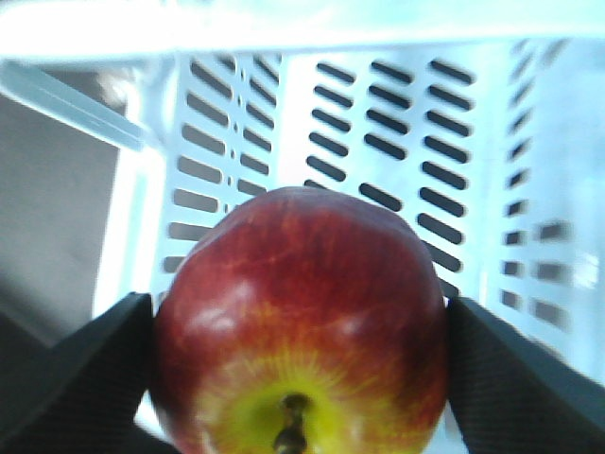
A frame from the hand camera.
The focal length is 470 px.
Q1. Checking: how far is the point at (521,212) from my camera right now? A rough figure will do. Write numbers in words.
A1. Ten inches.

Q2. Estimate the distance from the camera to the point at (565,389). A rough figure will do. Write numbers in words.
A2. Three inches.

Q3. Which is at less depth: the point at (129,161) or the point at (333,26)?
A3. The point at (333,26).

Q4. Does the camera see the point at (225,278) at a greater distance than the point at (178,51)? Write 1 for yes and 0 for no.
A4. 0

Q5. How far is the point at (226,435) from me, looking through this camera? A rough figure will do. Write numbers in words.
A5. Four inches.

